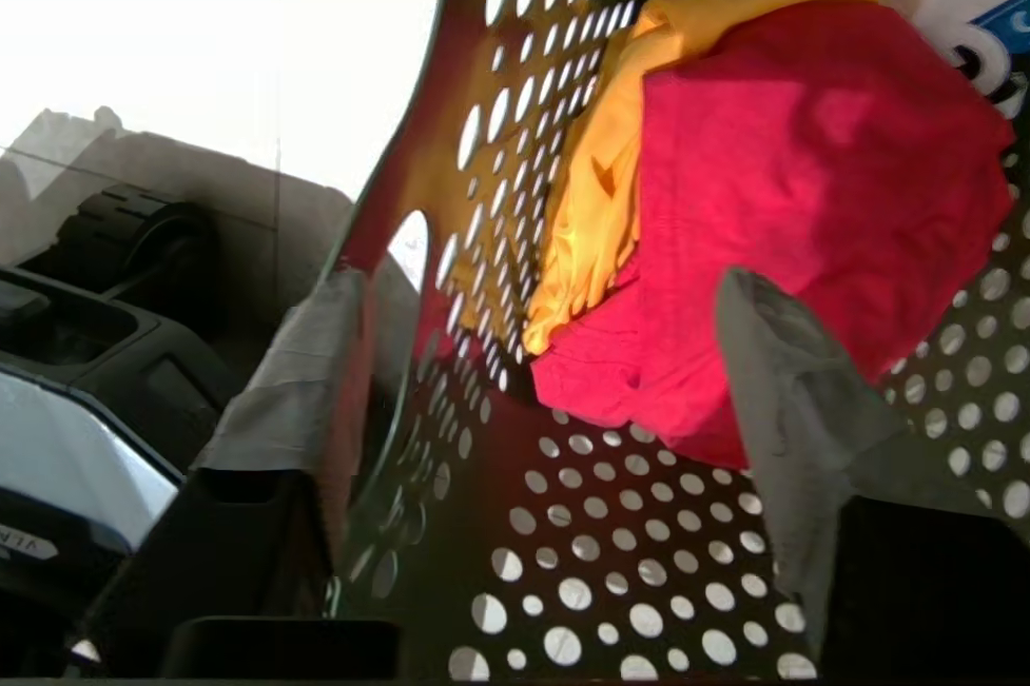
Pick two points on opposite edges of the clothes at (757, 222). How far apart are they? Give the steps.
Real size: about 17.3 cm
Edges: (640, 176), (950, 298)
Apparent size = sqrt((950 - 640)^2 + (298 - 176)^2) = 333 px
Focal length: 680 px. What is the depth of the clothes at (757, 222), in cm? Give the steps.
Depth = focal length * real size / apparent size = 680 * 17.3 / 333 = 35.3 cm
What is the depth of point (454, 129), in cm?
16.9
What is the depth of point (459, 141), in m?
0.174
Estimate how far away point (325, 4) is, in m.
0.453
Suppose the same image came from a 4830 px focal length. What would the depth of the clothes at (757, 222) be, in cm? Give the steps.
Depth = focal length * real size / apparent size = 4830 * 17.3 / 333 = 250.9 cm
